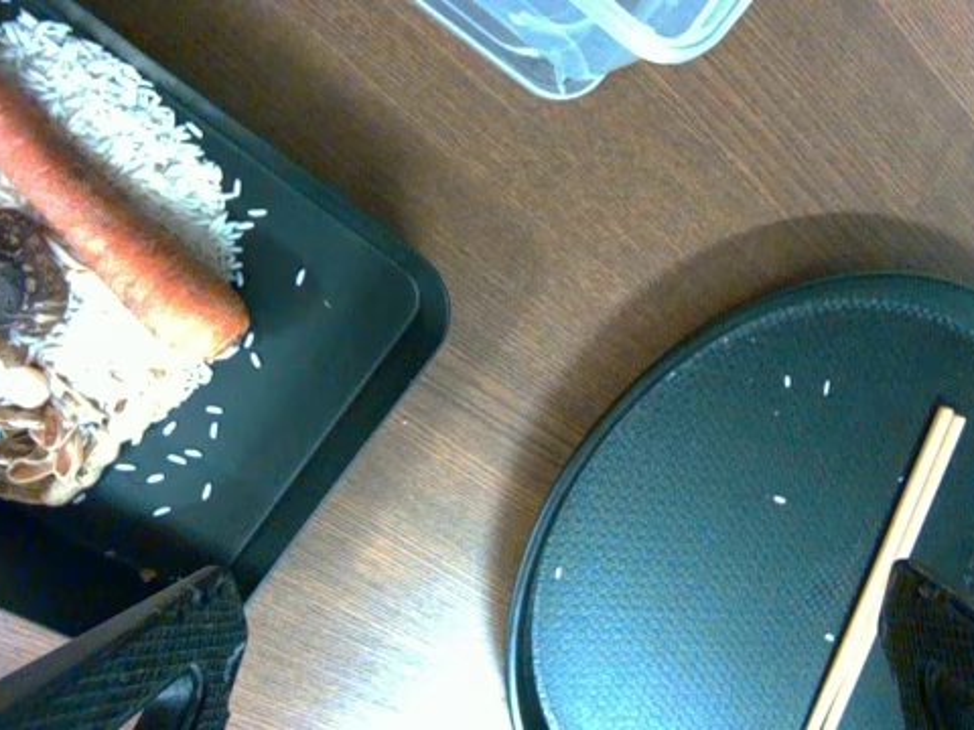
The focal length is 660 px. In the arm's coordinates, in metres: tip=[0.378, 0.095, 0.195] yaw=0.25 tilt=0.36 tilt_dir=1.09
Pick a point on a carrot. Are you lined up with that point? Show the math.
Carrot: at (181, 301)
Spot straight below the gripper: (450, 356)
Error right in the image ≈ -0.095 m
Error up in the image ≈ 0.028 m
Image right, in the arm's axes = (cos(yaw), sin(yaw)) = (cos(0.25), sin(0.25)) = (0.969, 0.247)
Image up, in the arm's axes = (-sin(yaw), cos(yaw)) = (-0.247, 0.969)
Move = error right × image right + error up × image up = -0.095 × (0.969, 0.247) + 0.028 × (-0.247, 0.969) = (-0.099, 0.004) m
New position = tip + move = (0.378, 0.095) + (-0.099, 0.004) = (0.279, 0.099) m
Distance to move = √((-0.099)² + 0.004²) = 0.099 m
Lined up (within 0.02 m)? 0.099 ≥ 0.02, so no
